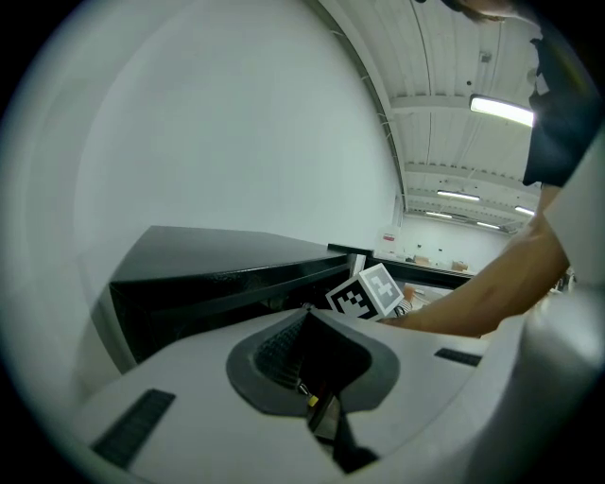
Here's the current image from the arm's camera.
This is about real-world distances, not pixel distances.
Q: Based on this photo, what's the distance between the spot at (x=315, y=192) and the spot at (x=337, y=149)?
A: 14.6 inches
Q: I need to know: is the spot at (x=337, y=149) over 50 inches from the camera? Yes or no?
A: no
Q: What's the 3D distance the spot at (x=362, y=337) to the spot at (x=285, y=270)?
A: 4.0 inches
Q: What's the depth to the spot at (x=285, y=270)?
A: 6.0 inches
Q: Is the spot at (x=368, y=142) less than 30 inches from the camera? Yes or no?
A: no
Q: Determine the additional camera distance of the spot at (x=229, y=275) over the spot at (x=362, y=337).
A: 1.5 inches
